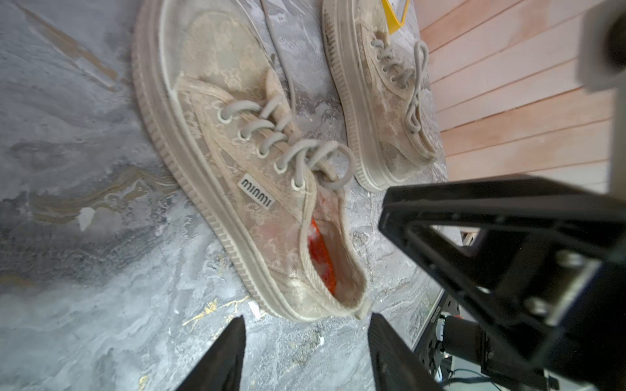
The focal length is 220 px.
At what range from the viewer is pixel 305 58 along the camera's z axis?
0.249 metres

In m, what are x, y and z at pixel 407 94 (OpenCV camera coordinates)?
(0.110, -0.108, 0.241)

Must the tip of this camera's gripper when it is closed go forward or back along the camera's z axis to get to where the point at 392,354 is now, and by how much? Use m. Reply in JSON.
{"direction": "back", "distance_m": 0.025}

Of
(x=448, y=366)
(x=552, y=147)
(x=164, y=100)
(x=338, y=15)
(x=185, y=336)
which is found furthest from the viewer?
(x=552, y=147)

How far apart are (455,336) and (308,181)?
0.428 meters

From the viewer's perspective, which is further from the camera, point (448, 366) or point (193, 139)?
point (448, 366)

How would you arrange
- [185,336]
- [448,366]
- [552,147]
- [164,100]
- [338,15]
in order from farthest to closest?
[552,147] → [448,366] → [338,15] → [185,336] → [164,100]

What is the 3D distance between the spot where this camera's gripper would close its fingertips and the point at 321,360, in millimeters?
176

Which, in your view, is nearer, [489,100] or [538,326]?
[538,326]

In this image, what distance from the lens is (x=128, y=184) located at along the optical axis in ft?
0.466

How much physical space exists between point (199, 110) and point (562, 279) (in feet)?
0.615

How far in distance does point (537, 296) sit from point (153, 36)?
0.226 meters

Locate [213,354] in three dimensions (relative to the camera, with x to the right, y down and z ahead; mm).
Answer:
(-31, 47, 71)

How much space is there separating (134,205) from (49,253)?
0.144ft

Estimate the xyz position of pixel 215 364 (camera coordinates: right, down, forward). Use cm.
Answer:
(-2.8, 4.7, 6.7)

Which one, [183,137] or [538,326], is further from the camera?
[183,137]

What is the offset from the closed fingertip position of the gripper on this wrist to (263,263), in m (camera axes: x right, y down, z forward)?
(-0.030, -0.010, 0.054)

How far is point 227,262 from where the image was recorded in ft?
0.585

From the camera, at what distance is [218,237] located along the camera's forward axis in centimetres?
17.1

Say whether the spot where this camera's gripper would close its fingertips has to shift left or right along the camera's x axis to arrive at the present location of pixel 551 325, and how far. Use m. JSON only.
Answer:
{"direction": "right", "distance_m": 0.099}

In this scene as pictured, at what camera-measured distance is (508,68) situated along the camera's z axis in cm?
46.2

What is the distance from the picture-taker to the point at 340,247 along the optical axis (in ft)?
0.522

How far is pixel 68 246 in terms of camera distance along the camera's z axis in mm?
123

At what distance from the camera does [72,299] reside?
12.3 centimetres

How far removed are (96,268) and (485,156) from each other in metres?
0.709

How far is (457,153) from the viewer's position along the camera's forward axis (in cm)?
57.4

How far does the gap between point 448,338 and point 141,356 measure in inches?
18.13
